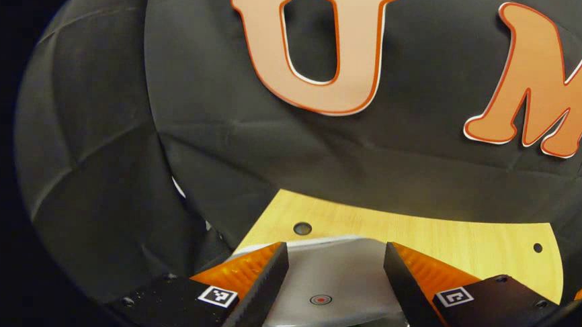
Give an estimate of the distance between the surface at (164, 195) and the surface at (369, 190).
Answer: 695 millimeters
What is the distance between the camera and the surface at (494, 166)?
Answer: 336 millimeters
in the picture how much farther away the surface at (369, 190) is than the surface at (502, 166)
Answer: 237 millimeters
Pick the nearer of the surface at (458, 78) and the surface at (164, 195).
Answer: the surface at (458, 78)
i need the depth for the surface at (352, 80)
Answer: 351 millimeters
